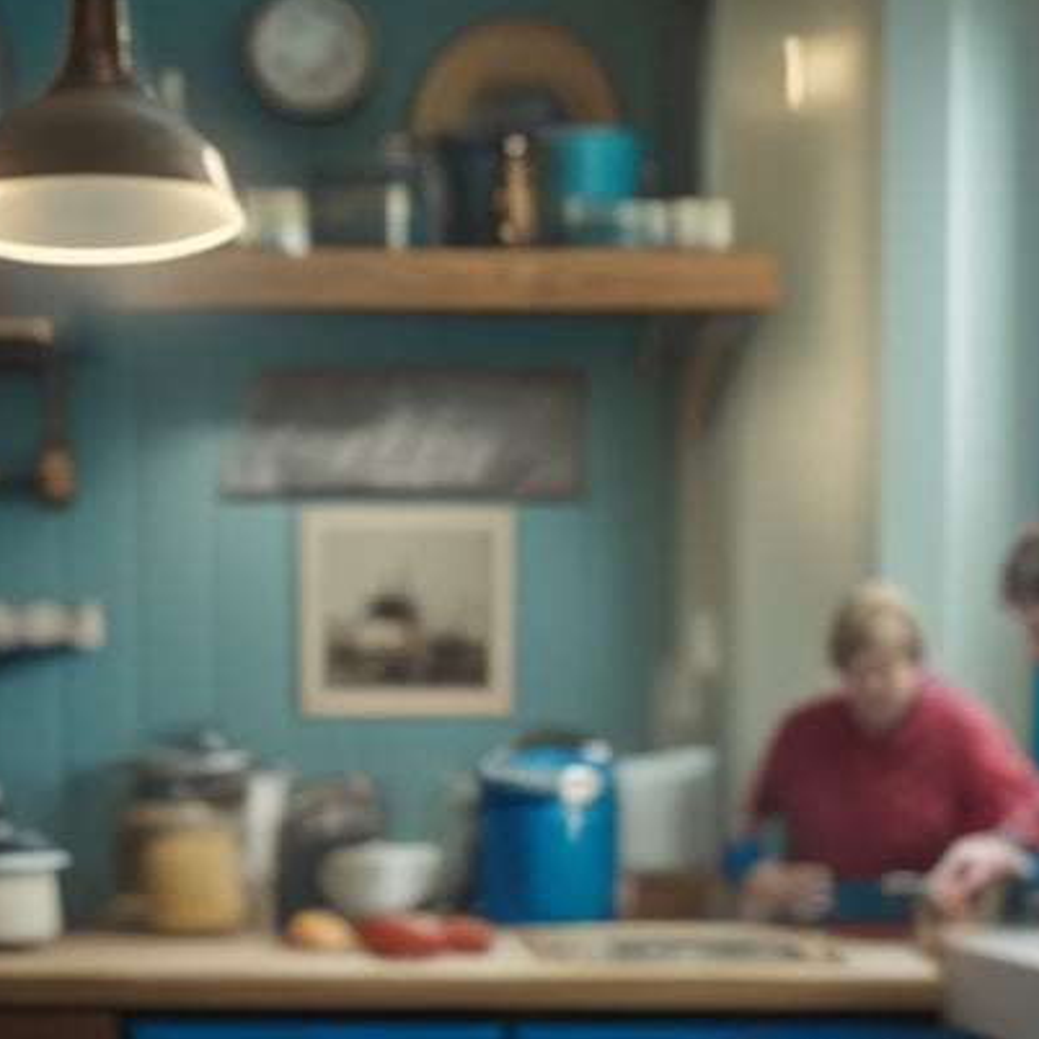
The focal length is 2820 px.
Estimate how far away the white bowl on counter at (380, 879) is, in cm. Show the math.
Opposite edges: (319, 886), (443, 861)
Real span ~ 20.0 cm
Apparent span = sqrt((443 - 319)**2 + (886 - 861)**2) = 126 px
Distance from the camera = focal length * real span / apparent span = 2820 * 20.0 / 126 = 447.6 cm
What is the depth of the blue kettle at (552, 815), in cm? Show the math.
Opposite edges: (543, 729), (543, 922)
Real span ~ 30.6 cm
Apparent span = 922 - 729 = 193 px
Distance from the camera = focal length * real span / apparent span = 2820 * 30.6 / 193 = 447.1 cm
